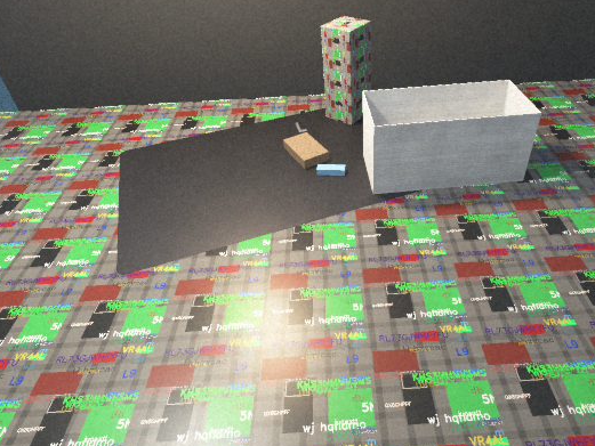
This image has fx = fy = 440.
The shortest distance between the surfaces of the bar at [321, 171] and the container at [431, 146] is 47 mm.
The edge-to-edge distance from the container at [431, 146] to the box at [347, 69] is 138 mm.
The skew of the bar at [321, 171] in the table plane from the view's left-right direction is 9 deg.
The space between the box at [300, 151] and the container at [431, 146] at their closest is 80 mm.
